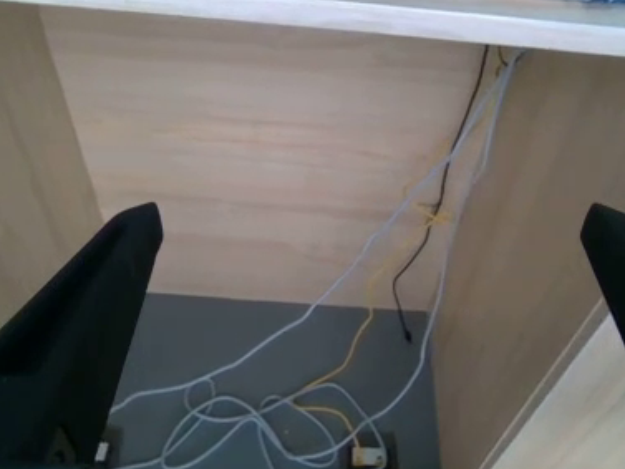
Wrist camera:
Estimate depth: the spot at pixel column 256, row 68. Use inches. Approximately 36 in.
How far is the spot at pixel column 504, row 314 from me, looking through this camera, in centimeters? Approximately 81 cm.
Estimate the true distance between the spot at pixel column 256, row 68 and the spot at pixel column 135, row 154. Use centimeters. Approximately 30 cm.
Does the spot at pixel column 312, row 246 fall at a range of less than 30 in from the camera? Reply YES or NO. NO.
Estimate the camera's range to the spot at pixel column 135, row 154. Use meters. Approximately 1.04 m.
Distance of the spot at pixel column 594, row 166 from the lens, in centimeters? Approximately 59 cm.
